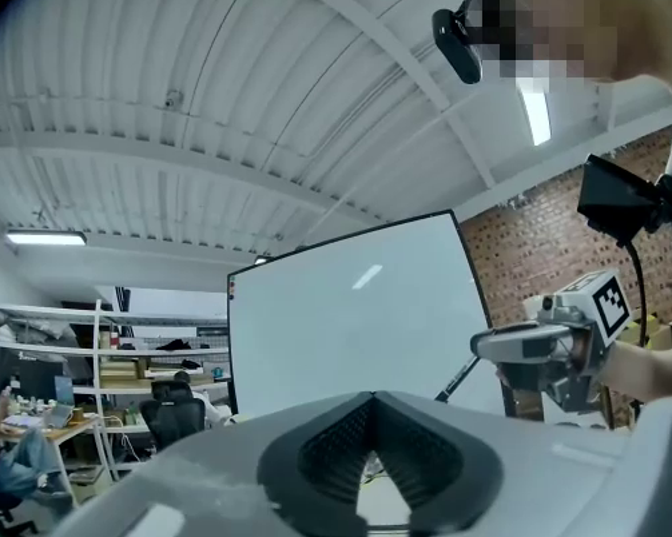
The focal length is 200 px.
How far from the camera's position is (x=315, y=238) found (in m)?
2.814

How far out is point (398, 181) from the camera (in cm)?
211.8

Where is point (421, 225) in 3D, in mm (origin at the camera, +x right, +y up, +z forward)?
(350, 186, 786)

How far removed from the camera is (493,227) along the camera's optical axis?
186.3 cm

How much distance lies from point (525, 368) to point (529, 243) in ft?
7.459

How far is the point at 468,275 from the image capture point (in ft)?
2.161

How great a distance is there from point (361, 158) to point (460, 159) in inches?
42.67

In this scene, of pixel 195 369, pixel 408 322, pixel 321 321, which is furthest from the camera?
pixel 195 369

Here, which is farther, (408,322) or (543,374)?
(408,322)

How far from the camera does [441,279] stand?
27.24 inches

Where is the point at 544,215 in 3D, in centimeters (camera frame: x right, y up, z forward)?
(212.4, 62.1, 144.1)

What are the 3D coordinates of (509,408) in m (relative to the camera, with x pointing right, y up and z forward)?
(0.577, -0.466, 0.434)

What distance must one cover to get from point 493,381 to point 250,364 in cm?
101.9

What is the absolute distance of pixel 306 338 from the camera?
810 millimetres

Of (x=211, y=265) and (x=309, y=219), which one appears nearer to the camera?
(x=309, y=219)

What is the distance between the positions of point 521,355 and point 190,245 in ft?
11.001

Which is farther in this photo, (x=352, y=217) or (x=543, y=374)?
(x=352, y=217)

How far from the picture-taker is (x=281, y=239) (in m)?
2.939

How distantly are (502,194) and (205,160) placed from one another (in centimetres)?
298.4

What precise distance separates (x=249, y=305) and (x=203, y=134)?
145.5cm

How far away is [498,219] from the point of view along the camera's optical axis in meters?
1.819

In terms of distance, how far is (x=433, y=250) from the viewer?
73.6 centimetres

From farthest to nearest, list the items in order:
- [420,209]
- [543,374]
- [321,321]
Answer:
[420,209] → [321,321] → [543,374]
